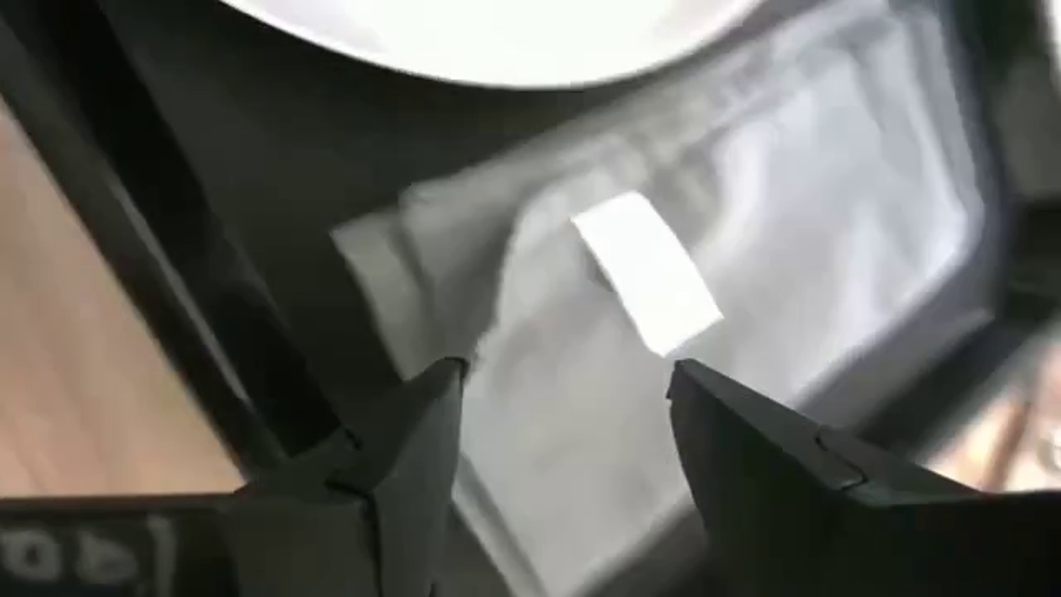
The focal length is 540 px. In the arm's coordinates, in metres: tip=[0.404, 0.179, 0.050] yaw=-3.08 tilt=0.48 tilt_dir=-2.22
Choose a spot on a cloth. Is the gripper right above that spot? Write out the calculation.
Cloth: at (567, 373)
Where the gripper would land: (510, 360)
Gap right in the picture ~ 0.019 m
Gap up in the picture ~ -0.004 m
Picture right, in the arm's axes = (cos(yaw), sin(yaw)) = (cos(-3.08), sin(-3.08)) = (-0.998, -0.062)
Picture up, in the arm's axes = (-sin(yaw), cos(yaw)) = (0.062, -0.998)
Move = gap right * picture right + gap up * picture up = 0.019 * (-0.998, -0.062) + (-0.004) * (0.062, -0.998) = (-0.019, 0.003) m
Target = tip + move = (0.404, 0.179) + (-0.019, 0.003) = (0.385, 0.182) m
Distance to move = sqrt((-0.019)**2 + 0.003**2) = 0.019 m
Lined up (within 0.02 m)? 0.019 < 0.02, so yes
